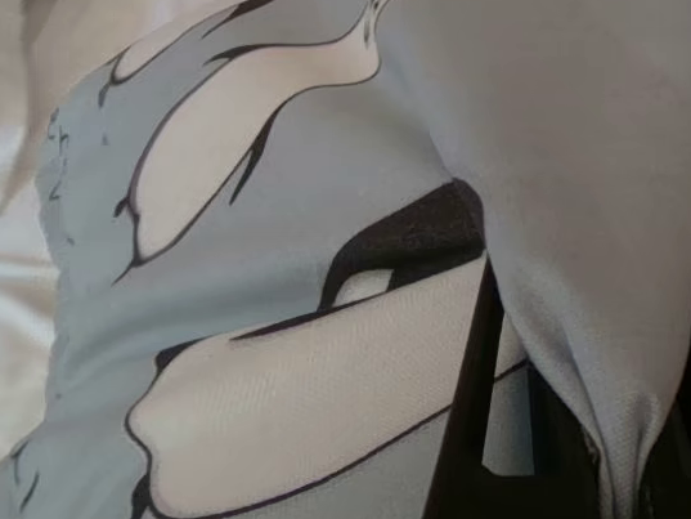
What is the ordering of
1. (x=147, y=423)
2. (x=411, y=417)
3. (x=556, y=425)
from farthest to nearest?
(x=147, y=423)
(x=411, y=417)
(x=556, y=425)

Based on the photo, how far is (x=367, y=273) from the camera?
144 mm

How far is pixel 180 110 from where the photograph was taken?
245mm

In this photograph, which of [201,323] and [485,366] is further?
[201,323]

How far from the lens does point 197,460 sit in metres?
0.142

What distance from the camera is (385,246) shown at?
14.3 cm

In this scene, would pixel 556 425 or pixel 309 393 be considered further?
pixel 309 393

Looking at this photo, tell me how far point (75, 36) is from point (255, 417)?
2.669 ft

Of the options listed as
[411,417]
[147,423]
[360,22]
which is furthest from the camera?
[360,22]

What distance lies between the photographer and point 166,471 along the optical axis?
146mm

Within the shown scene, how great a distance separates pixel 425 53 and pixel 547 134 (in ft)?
0.120

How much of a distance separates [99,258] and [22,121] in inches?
22.91

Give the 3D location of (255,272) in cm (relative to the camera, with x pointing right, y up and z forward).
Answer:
(-1.6, -0.3, 16.6)

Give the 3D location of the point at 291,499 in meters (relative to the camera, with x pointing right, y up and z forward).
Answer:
(-0.007, -0.035, 0.124)

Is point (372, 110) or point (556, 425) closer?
point (556, 425)

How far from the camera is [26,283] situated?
2.146 feet

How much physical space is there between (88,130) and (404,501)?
24.0 centimetres

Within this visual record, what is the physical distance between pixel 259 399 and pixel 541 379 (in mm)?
55

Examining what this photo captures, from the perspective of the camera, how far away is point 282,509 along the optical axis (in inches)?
4.85

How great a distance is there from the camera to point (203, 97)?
0.234 meters

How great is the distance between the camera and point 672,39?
153mm

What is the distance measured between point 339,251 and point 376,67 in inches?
1.97

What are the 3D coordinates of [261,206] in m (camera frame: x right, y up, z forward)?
(-0.016, 0.011, 0.176)
